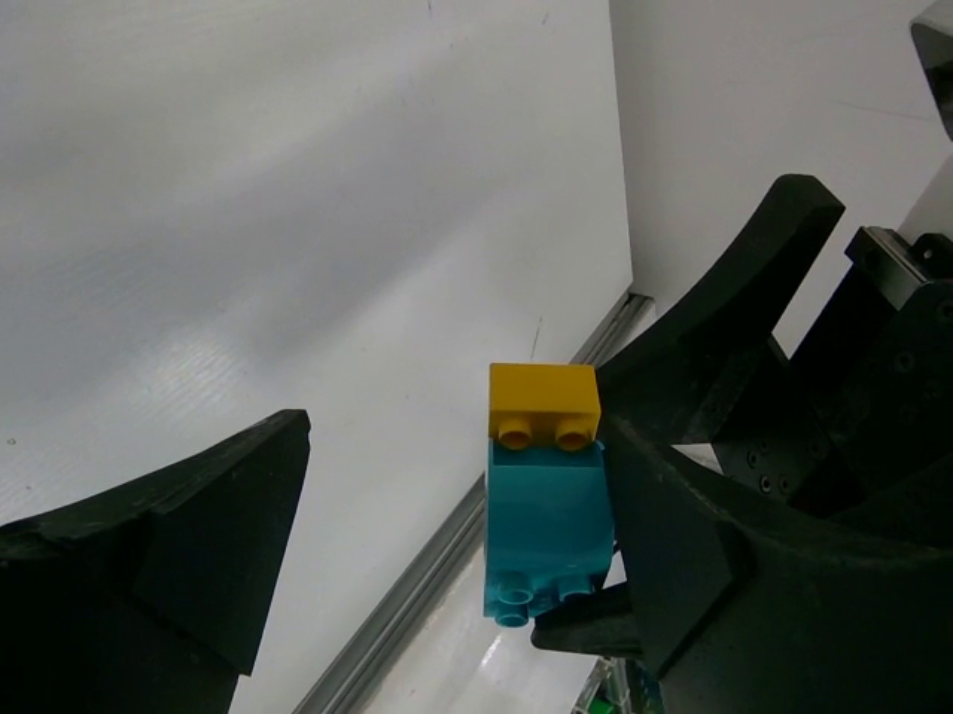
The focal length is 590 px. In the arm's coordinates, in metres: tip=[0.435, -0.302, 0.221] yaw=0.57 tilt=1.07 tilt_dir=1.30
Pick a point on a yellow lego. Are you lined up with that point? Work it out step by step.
Yellow lego: pixel (544, 405)
Spot straight below the gripper: (112, 331)
Gap right in the image: about 0.027 m
Gap up in the image: about 0.000 m
Image right, in the arm's axes = (cos(yaw), sin(yaw)) = (cos(0.57), sin(0.57)) = (0.842, 0.540)
Image up, in the arm's axes = (-sin(yaw), cos(yaw)) = (-0.540, 0.842)
Move = gap right * image right + gap up * image up = 0.027 * (0.842, 0.540) + 0.000 * (-0.540, 0.842) = (0.023, 0.015) m
Target = tip + move = (0.435, -0.302) + (0.023, 0.015) = (0.458, -0.287) m
Distance to move = sqrt(0.023^2 + 0.015^2) = 0.027 m
Lined up (within 0.02 m)? 0.027 >= 0.02, so no
